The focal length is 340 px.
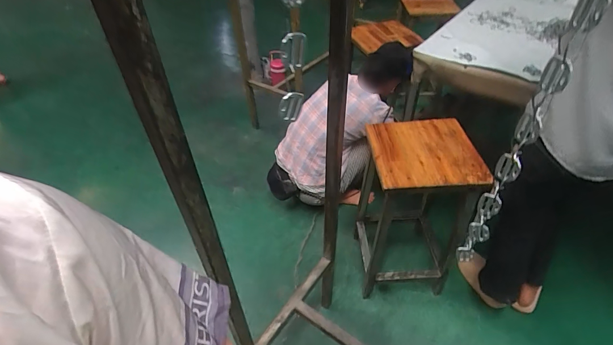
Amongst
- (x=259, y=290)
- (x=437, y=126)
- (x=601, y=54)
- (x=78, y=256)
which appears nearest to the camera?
(x=78, y=256)

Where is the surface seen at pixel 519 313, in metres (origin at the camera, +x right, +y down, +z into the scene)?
(0.792, 0.525, 1.259)

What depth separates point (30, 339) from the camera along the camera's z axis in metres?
0.15

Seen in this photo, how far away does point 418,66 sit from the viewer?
1.16 metres

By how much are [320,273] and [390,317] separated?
424mm

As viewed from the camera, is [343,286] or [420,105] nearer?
[343,286]

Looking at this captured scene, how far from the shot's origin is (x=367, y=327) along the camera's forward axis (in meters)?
1.28

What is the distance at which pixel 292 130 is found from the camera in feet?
4.98

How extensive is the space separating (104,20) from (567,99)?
2.722 ft

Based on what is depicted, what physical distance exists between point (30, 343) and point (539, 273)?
1372mm

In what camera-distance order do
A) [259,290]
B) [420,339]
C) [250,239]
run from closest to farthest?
[420,339], [259,290], [250,239]

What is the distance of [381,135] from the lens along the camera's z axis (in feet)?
3.55

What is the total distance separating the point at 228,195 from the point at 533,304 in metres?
1.48

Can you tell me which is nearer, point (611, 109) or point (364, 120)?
point (611, 109)

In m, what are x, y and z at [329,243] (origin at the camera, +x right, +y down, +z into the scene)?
(0.071, 0.219, 1.039)

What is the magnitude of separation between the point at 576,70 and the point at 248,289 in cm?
131.3

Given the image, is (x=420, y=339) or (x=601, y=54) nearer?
(x=601, y=54)

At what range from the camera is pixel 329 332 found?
0.91 m

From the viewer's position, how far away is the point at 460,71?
1.06m

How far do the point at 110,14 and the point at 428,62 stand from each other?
40.30 inches

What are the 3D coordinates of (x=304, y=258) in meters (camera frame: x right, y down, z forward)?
(-0.009, 0.376, 1.479)

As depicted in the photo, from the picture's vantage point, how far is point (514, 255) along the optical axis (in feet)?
3.75

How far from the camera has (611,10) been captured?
0.57 metres
